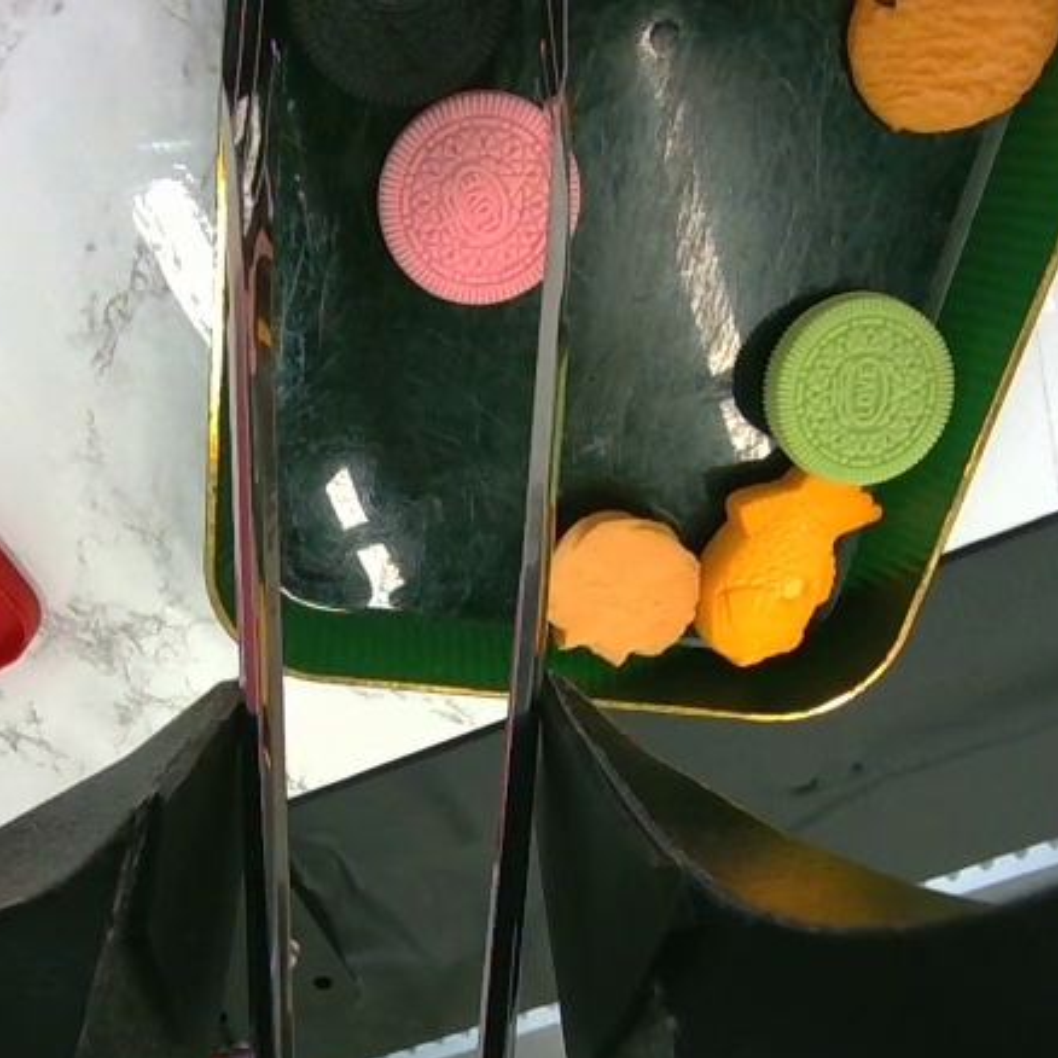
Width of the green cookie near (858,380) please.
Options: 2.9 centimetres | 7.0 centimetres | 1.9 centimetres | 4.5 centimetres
4.5 centimetres
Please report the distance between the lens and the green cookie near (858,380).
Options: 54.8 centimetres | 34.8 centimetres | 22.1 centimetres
22.1 centimetres
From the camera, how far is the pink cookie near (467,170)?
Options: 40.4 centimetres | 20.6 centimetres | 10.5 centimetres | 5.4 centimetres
20.6 centimetres
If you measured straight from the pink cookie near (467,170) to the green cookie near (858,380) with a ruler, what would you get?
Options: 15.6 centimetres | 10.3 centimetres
10.3 centimetres
